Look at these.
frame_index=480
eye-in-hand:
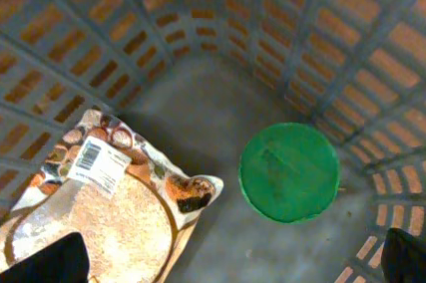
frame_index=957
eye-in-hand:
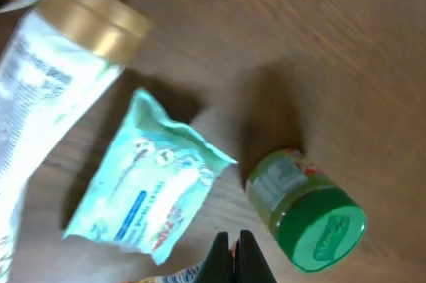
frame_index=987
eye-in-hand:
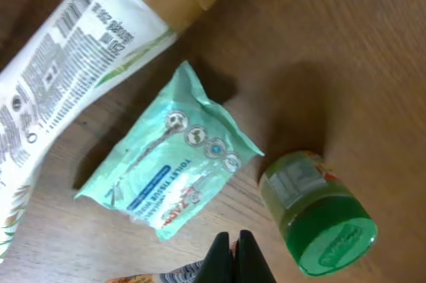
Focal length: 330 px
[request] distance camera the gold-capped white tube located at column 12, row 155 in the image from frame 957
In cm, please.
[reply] 15.3
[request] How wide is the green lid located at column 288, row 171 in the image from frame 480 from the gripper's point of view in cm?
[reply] 6.5
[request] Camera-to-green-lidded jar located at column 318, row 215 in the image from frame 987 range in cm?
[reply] 23.1
